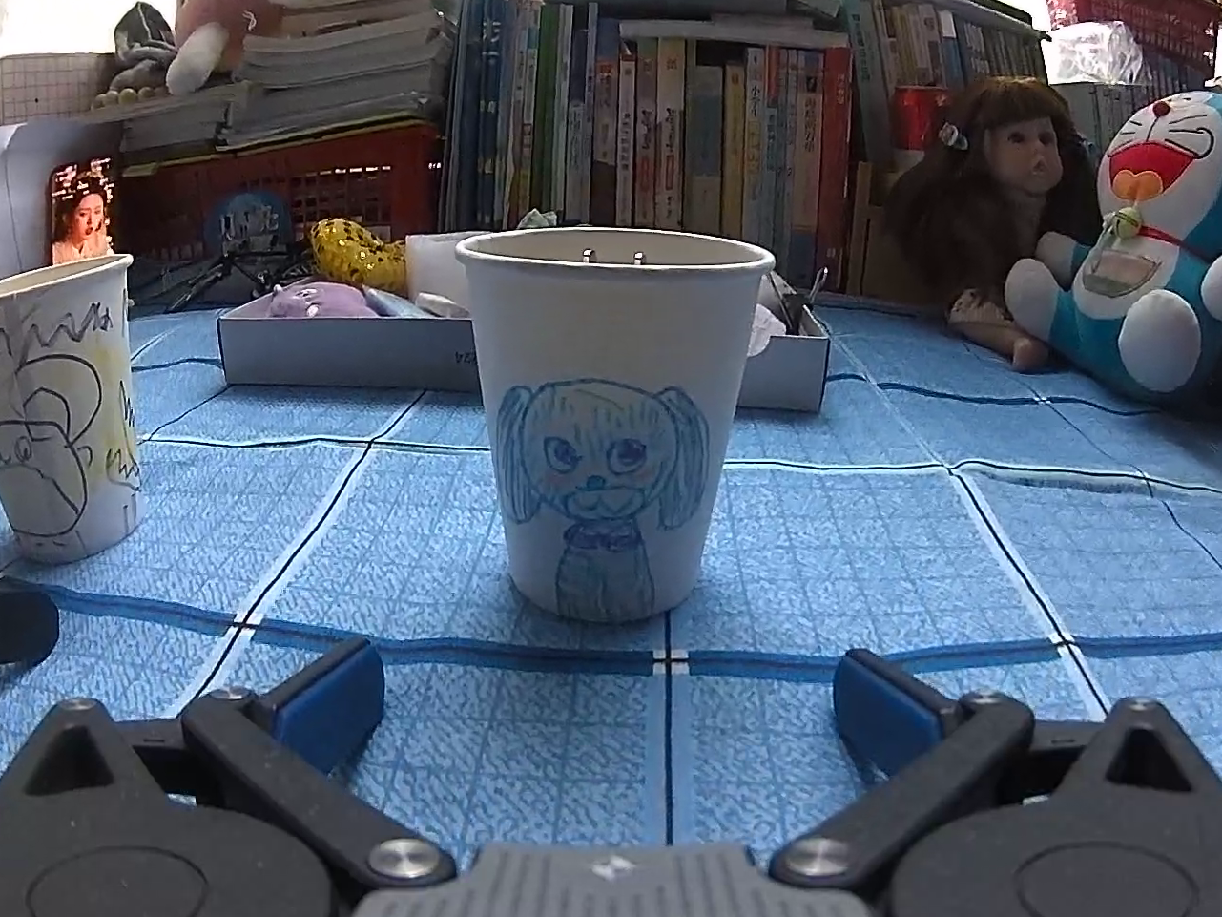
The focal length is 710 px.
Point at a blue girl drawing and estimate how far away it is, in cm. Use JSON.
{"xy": [612, 417], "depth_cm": 15.3}
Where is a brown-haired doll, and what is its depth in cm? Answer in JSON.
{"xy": [994, 198], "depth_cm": 47.0}
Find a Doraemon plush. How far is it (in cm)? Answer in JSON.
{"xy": [1185, 227], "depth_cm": 32.2}
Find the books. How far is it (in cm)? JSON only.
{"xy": [673, 123], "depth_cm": 58.1}
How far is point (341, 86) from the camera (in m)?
0.518
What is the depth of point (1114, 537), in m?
0.219
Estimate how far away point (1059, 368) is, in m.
0.433
